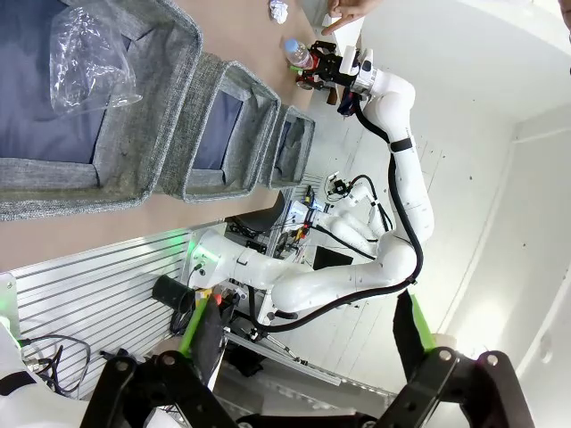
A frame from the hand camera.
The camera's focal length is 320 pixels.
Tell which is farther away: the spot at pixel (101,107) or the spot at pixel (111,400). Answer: The spot at pixel (101,107).
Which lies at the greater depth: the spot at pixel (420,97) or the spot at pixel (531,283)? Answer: The spot at pixel (420,97).
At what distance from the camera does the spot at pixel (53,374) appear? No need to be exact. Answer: ~0.5 meters.
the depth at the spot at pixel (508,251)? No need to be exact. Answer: ~2.7 meters.
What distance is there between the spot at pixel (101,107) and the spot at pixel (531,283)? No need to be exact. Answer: ~2.8 meters.
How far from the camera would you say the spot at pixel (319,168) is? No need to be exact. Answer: ~3.9 meters.
